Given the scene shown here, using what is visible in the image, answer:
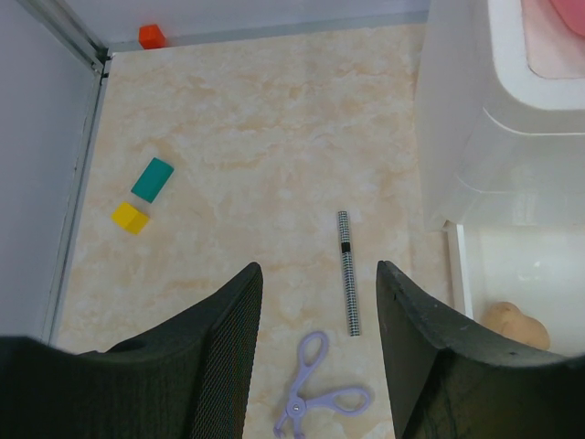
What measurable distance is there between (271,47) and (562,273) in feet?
1.406

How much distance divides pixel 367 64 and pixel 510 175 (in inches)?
12.00

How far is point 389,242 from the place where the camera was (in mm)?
410

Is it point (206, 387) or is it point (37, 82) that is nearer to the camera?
point (206, 387)

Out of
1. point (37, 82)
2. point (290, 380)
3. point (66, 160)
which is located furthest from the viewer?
point (66, 160)

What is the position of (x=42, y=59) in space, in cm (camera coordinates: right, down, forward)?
(-32.0, -20.5, 52.4)

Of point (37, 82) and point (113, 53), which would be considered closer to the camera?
point (37, 82)

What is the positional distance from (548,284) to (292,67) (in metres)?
0.382

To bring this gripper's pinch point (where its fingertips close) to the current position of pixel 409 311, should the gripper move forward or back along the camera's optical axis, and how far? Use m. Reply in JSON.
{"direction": "back", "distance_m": 0.055}

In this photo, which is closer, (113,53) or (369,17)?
(369,17)

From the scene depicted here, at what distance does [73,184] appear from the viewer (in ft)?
1.805

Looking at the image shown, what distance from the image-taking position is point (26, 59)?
49.9 centimetres

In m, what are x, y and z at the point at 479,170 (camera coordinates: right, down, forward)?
(0.115, -0.030, 0.235)

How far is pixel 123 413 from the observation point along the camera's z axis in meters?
0.051

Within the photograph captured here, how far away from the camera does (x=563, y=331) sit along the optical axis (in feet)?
1.132

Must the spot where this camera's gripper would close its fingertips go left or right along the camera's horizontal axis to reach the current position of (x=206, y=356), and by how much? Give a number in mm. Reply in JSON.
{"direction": "left", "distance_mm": 26}

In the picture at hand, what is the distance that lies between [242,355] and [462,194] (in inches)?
8.77

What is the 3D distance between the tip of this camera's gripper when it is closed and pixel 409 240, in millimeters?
281

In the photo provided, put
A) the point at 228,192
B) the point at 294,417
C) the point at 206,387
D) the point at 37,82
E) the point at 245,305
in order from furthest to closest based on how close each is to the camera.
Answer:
the point at 37,82, the point at 228,192, the point at 294,417, the point at 245,305, the point at 206,387

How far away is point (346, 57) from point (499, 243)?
0.290 metres

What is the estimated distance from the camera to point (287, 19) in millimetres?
538

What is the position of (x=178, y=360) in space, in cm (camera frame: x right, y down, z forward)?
(-1.7, 2.2, 6.2)

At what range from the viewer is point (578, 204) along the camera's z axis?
267mm

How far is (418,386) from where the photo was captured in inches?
3.26

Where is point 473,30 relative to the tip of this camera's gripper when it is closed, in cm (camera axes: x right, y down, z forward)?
(8.5, -11.8, 5.1)

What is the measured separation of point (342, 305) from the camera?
1.312 ft

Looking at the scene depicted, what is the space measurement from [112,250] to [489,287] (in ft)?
1.348
